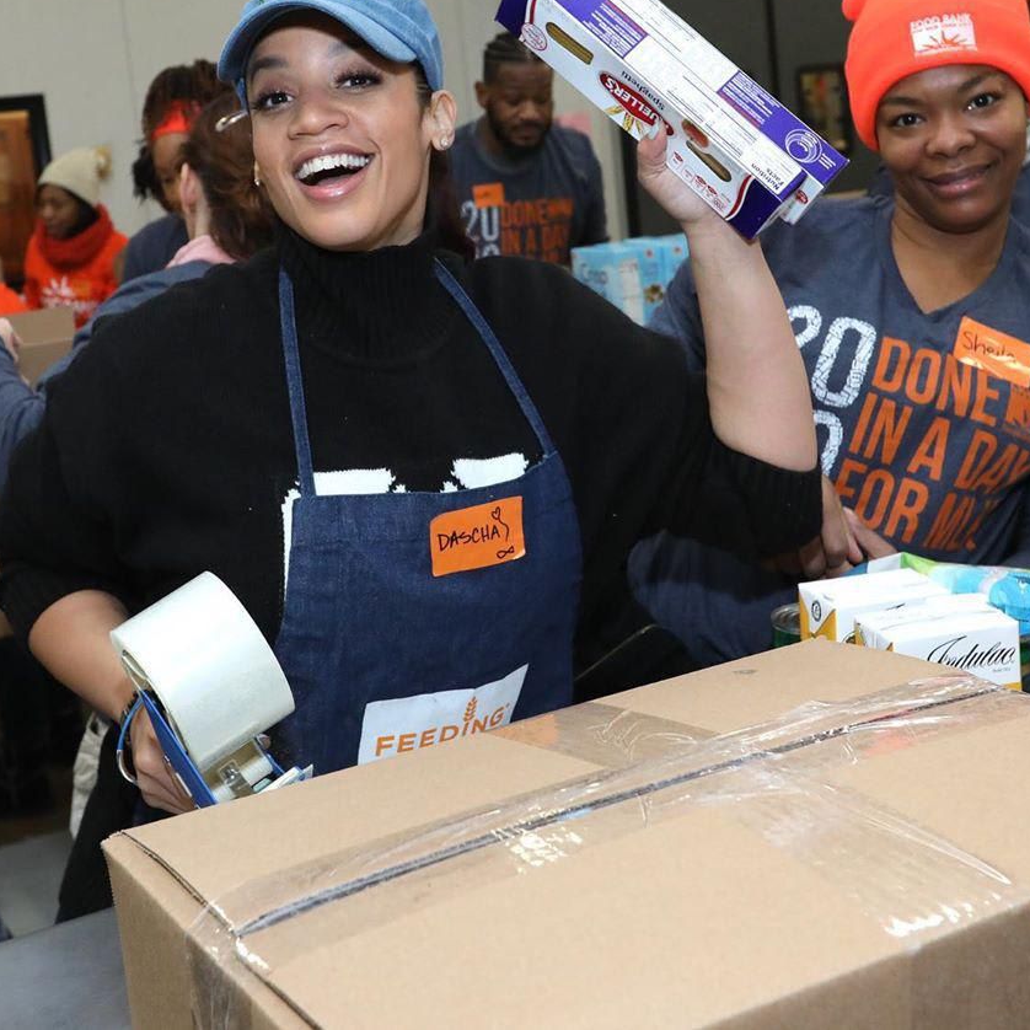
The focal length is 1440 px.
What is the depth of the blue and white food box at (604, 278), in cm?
398.8
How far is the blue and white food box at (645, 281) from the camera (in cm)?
397.1
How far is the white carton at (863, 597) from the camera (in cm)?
123.4
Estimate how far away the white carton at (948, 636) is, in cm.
115.7
